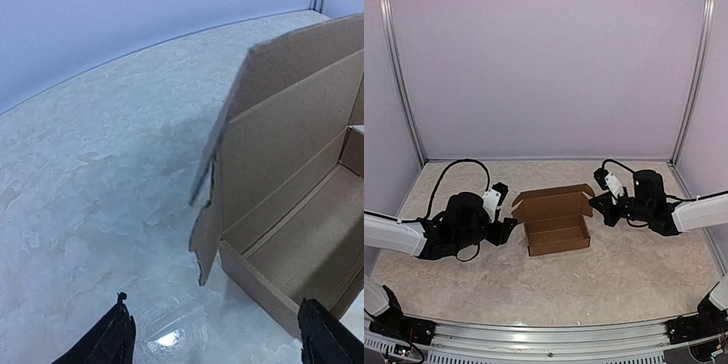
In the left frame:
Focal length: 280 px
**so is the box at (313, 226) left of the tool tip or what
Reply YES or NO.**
NO

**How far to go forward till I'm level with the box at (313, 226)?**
135 millimeters in the pointing direction.

